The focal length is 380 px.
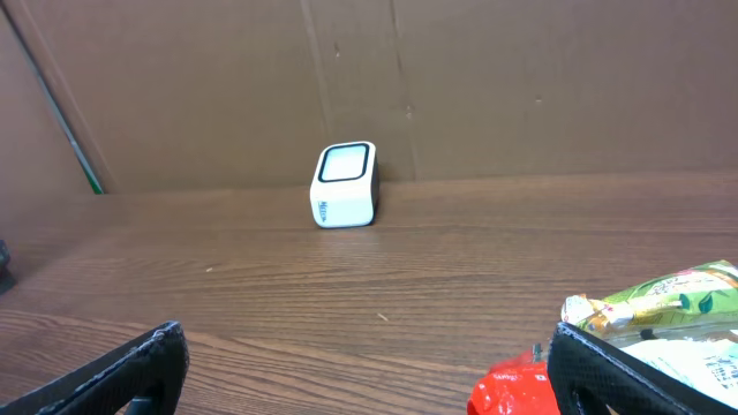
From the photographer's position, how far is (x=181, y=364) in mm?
93

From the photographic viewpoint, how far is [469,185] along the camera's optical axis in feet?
1.928

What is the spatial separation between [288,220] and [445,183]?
0.259 meters

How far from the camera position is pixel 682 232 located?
39.0 cm

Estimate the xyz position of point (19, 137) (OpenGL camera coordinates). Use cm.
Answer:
(-81.6, 16.1, -87.3)

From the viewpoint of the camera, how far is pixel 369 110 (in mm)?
621

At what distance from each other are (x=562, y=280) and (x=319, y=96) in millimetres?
466

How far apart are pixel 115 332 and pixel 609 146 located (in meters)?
0.675

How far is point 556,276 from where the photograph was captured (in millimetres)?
367

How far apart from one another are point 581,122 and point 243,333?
0.517m

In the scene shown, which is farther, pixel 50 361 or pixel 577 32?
pixel 577 32

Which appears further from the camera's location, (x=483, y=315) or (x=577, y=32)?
(x=577, y=32)

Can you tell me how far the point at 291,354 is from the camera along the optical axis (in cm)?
33.9

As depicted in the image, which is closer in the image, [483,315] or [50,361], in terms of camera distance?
[483,315]

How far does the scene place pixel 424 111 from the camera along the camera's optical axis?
1.941ft

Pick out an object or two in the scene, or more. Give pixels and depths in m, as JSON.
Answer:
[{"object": "red packet", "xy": [513, 391], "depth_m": 0.206}, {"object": "scanner", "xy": [345, 185], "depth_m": 0.521}]

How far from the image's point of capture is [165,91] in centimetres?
74.8

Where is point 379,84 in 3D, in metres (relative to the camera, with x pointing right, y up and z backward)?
(0.023, 0.193, -0.596)
